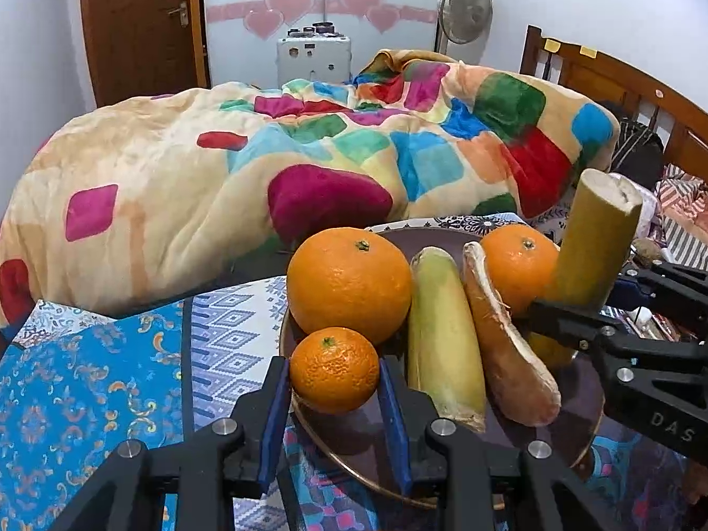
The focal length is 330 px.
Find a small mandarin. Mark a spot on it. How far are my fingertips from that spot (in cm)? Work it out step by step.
Where the fingertips would meet: pixel (335, 368), depth ~ 13.1 cm
Small mandarin: pixel (334, 369), depth ~ 10.4 cm
Forward = object depth - fingertip depth = 10.4 - 13.1 = -2.7 cm
Right of the fingertips ~ 0.0 cm
Down from the fingertips ~ -0.7 cm
Total distance = sqrt(forward**2 + right**2 + down**2) = sqrt((-2.7)**2 + 0.0**2 + (-0.7)**2) = 2.8 cm
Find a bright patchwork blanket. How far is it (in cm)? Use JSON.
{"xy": [283, 165], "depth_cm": 35.4}
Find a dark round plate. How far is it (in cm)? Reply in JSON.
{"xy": [583, 392], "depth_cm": 13.7}
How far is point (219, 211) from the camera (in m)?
0.346
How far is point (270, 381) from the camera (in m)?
0.098
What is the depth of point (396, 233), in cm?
23.4
